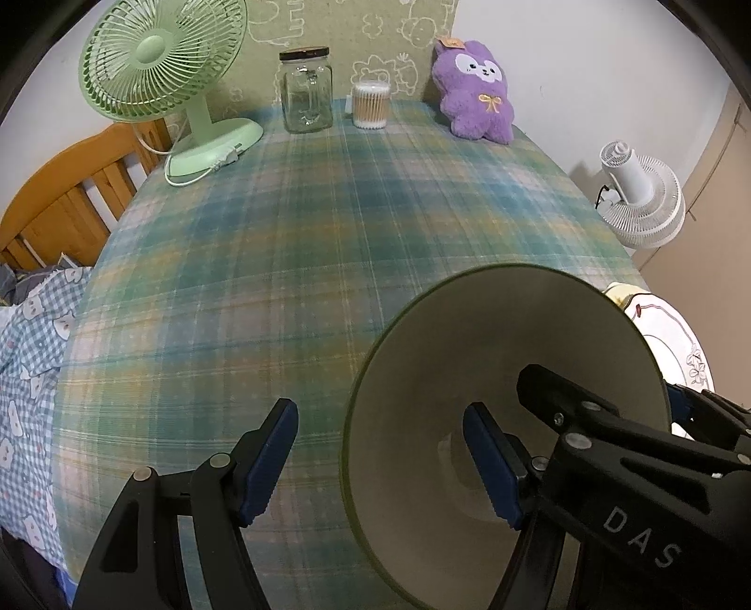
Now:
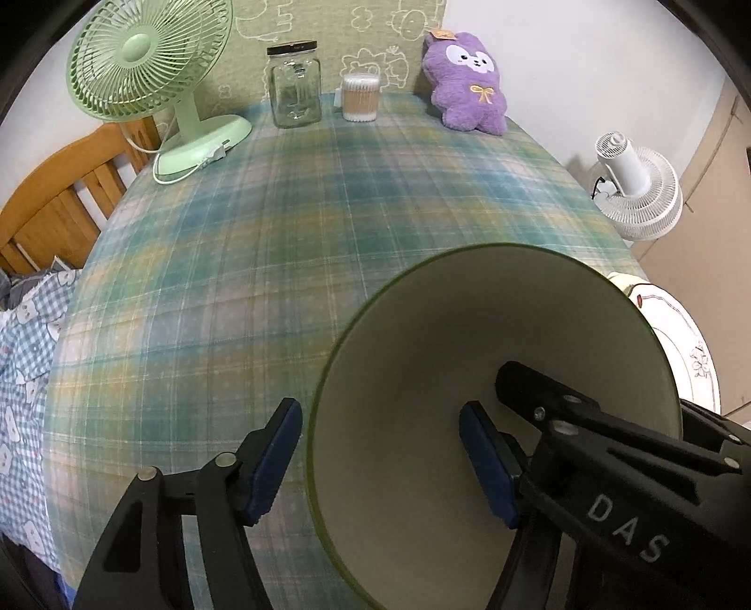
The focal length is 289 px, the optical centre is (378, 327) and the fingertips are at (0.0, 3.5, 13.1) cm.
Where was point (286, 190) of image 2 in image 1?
[299, 196]
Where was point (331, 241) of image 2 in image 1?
[345, 248]
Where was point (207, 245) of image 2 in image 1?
[222, 248]
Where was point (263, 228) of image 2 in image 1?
[278, 233]
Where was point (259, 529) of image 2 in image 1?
[273, 525]
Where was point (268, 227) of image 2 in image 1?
[283, 233]
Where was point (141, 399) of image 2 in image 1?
[157, 398]
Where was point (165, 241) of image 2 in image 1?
[180, 243]
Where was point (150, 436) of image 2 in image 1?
[166, 434]
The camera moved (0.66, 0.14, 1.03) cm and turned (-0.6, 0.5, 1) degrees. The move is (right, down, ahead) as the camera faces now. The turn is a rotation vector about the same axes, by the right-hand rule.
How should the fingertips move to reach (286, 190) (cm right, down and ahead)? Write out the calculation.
In image 1: (299, 196)
Lens distortion: too large to triangulate
Estimated depth ≈ 25.7 cm
Right of the camera ≈ -9.3 cm
Down from the camera ≈ -13.8 cm
From the fingertips = (right, down, depth) − fingertips = (-9.3, -13.8, 25.7) − (0.0, 3.5, 13.1) = (-9.3, -17.3, 12.6) cm
Between the fingers? no
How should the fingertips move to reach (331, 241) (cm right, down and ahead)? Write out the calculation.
In image 1: (345, 248)
Lens distortion: small
With the camera's turn undone = (345, 248) rotated by (0.6, -0.5, -1) degrees = (341, 245)
Shift in x = 341 − 331 = 10 px
Pixels from centre = 341 − 378 = -37 px
Depth = (focal length × move right − pixels from centre × move ahead) ÷ shift = (289 × 0.66 − (-37) × 1.03) ÷ 10 = (190.74 − (-38.11)) ÷ 10 = 228.85 ÷ 10 = 22.9 cm
Right of the camera ≈ -3.9 cm
Down from the camera ≈ -7.1 cm
From the fingertips = (right, down, depth) − fingertips = (-3.9, -7.1, 22.9) − (0.0, 3.5, 13.1) = (-3.9, -10.6, 9.8) cm
Between the fingers? no
